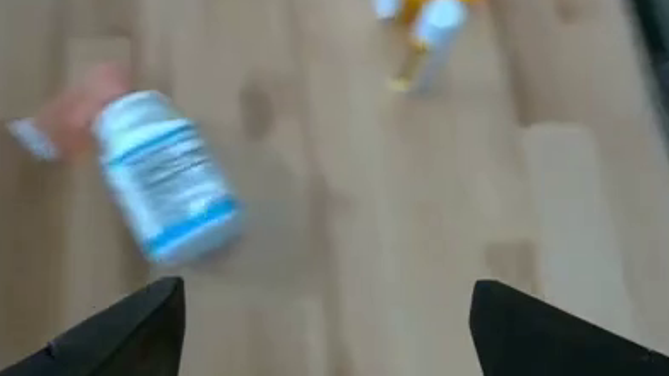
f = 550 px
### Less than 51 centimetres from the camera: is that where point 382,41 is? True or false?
True.

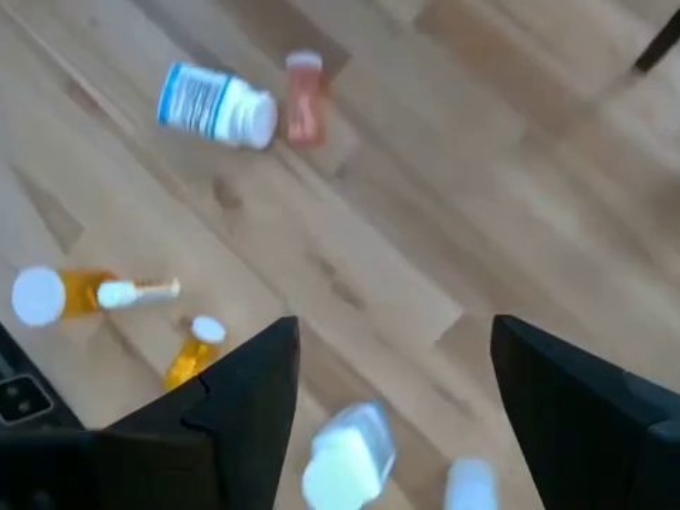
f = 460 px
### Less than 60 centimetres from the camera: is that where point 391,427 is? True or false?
True.

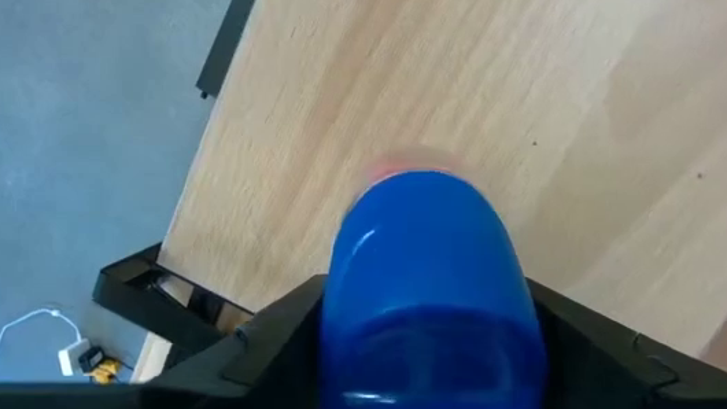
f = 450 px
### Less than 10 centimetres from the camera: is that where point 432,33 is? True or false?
False.

